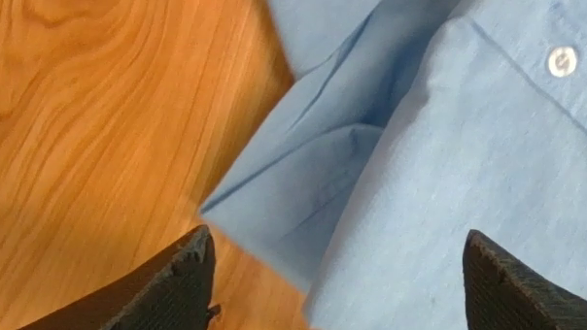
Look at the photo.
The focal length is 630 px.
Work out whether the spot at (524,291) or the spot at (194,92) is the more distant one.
the spot at (194,92)
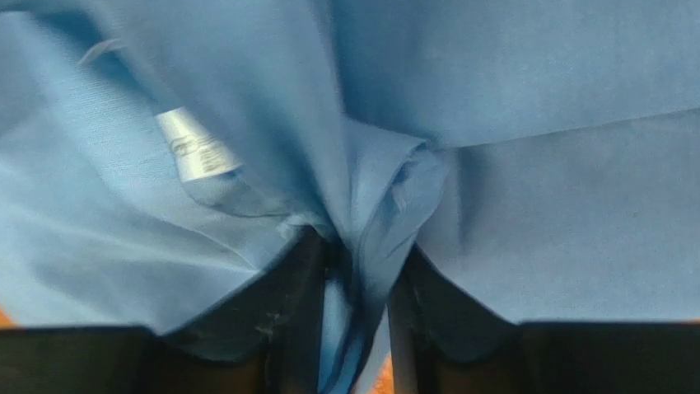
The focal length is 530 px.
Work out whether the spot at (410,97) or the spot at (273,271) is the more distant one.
the spot at (410,97)
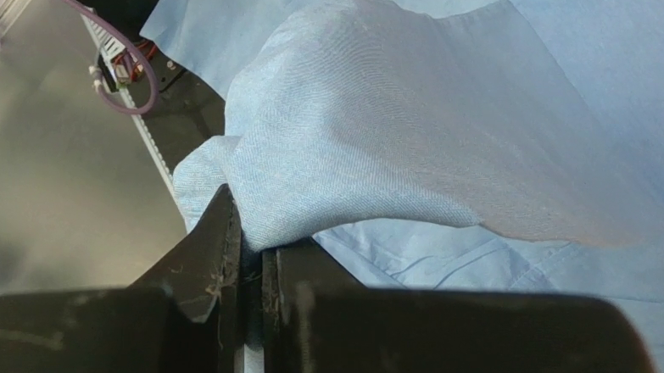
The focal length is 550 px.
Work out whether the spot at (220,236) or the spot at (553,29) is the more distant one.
the spot at (553,29)
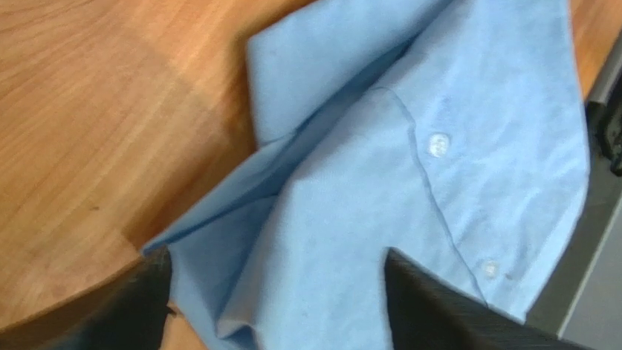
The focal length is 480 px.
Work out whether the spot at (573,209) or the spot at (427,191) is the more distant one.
the spot at (573,209)
